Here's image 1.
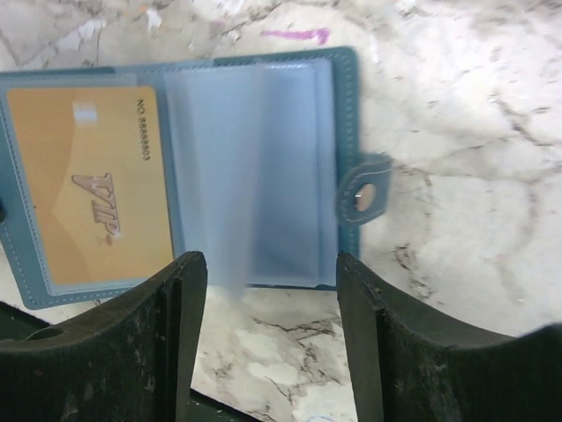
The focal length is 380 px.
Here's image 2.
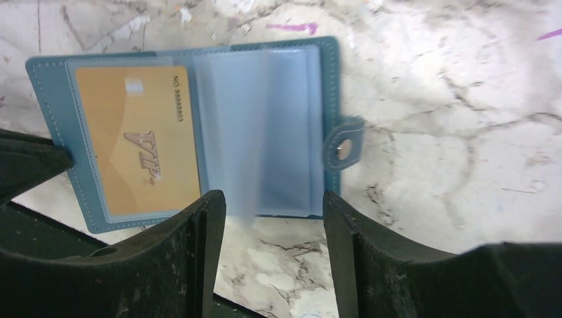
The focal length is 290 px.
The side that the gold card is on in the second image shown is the left.
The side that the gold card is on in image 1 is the left.
